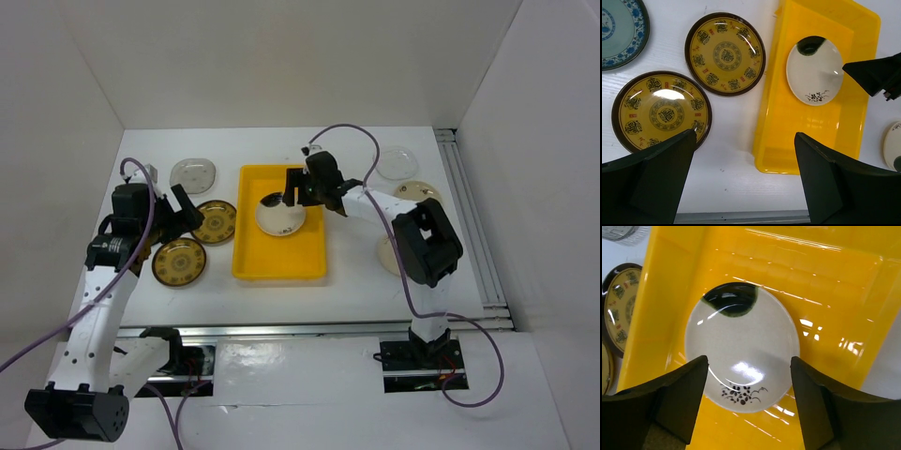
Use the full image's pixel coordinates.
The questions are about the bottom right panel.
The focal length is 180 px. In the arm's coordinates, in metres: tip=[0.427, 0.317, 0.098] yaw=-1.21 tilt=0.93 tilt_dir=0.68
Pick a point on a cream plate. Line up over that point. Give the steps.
Cream plate: pixel (743, 343)
Going straight down, the gripper lands at: (772, 353)
Offset right in the picture ≈ -0.038 m
Offset up in the picture ≈ 0.011 m
Picture right, in the arm's axes = (cos(yaw), sin(yaw)) = (cos(-1.21), sin(-1.21)) = (0.353, -0.936)
Picture up, in the arm's axes = (-sin(yaw), cos(yaw)) = (0.936, 0.353)
Move = offset right × picture right + offset up × picture up = -0.038 × (0.353, -0.936) + 0.011 × (0.936, 0.353) = (-0.003, 0.039) m
Target = tip + move = (0.427, 0.317) + (-0.003, 0.039) = (0.424, 0.356) m
Length of the move = √((-0.003)² + 0.039²) = 0.039 m
Lined up before the move (within 0.02 m)? 0.039 ≥ 0.02, so no
